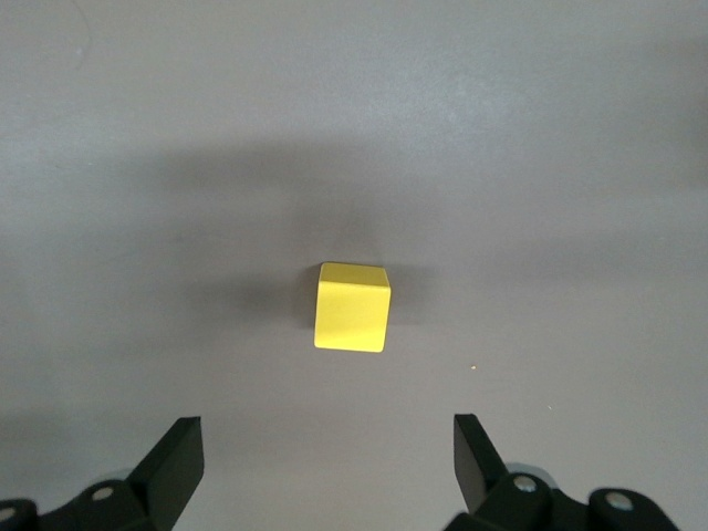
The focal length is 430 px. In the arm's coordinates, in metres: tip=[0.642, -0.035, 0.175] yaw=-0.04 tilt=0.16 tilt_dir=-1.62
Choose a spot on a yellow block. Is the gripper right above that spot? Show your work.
Yellow block: pixel (352, 292)
Where the gripper would land: (338, 302)
Offset right in the image ≈ 0.009 m
Offset up in the image ≈ 0.007 m
Image right, in the arm's axes = (cos(yaw), sin(yaw)) = (cos(-0.04), sin(-0.04)) = (0.999, -0.040)
Image up, in the arm's axes = (-sin(yaw), cos(yaw)) = (0.040, 0.999)
Move = offset right × image right + offset up × image up = 0.009 × (0.999, -0.040) + 0.007 × (0.040, 0.999) = (0.009, 0.007) m
New position = tip + move = (0.642, -0.035) + (0.009, 0.007) = (0.651, -0.028) m
Length of the move = √(0.009² + 0.007²) = 0.011 m
Lined up (within 0.02 m)? 0.011 < 0.02, so yes
